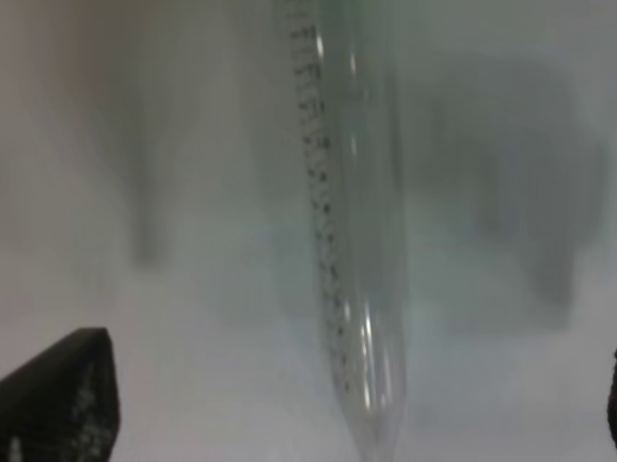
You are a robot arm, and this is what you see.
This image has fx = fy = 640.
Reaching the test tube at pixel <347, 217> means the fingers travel 0.1 inches to the left, 0.6 inches up and 1.5 inches forward.
